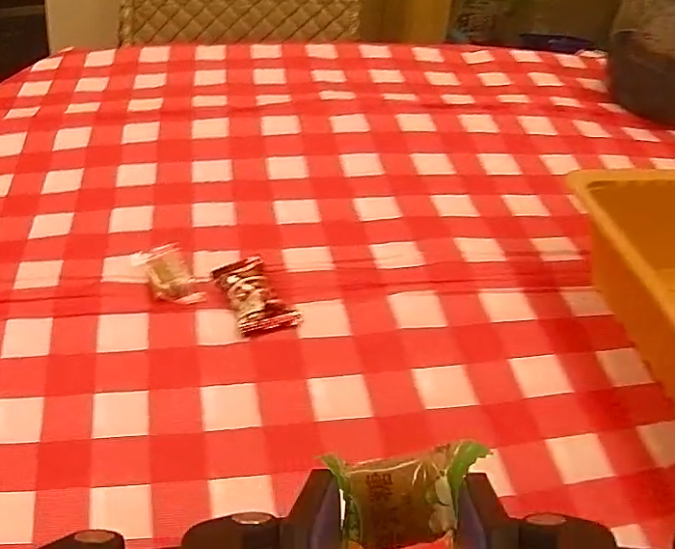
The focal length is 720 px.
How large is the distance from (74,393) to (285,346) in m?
0.113

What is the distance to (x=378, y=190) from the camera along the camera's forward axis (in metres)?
0.502

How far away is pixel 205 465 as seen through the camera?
31.7 centimetres

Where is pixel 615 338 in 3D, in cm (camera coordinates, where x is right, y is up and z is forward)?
(16.3, -3.7, 40.0)

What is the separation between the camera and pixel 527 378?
0.371m

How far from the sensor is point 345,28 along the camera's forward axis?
125.1 cm

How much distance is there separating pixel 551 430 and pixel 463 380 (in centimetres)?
5.3

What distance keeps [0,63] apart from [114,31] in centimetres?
129.8

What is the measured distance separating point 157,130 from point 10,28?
8.553ft

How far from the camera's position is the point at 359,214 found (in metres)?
0.477

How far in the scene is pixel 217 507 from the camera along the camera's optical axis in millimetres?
300

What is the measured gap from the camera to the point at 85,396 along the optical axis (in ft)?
1.123

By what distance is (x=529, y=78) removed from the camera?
27.01 inches

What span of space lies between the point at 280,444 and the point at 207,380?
0.053 meters

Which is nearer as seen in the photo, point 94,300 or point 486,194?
point 94,300

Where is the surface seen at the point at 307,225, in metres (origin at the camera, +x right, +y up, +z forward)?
(-0.020, 0.032, 0.465)

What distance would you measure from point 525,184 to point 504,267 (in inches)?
4.31

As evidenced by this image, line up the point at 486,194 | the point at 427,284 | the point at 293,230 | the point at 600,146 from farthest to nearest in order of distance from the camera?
the point at 600,146 > the point at 486,194 > the point at 293,230 > the point at 427,284

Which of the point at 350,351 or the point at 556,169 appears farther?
the point at 556,169

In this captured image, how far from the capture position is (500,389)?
14.38 inches

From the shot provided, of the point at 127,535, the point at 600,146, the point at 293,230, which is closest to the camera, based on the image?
the point at 127,535

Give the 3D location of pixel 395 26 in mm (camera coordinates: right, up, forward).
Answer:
(109, 494, 1373)

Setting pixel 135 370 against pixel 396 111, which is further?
pixel 396 111
